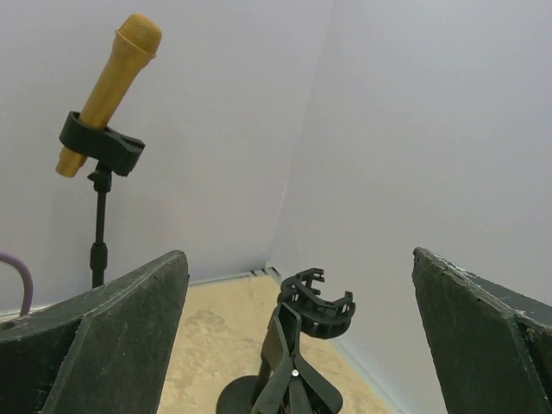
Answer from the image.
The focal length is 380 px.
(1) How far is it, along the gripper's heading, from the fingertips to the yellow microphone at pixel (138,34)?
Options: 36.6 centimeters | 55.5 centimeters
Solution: 36.6 centimeters
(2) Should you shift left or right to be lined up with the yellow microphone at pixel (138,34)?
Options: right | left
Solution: left
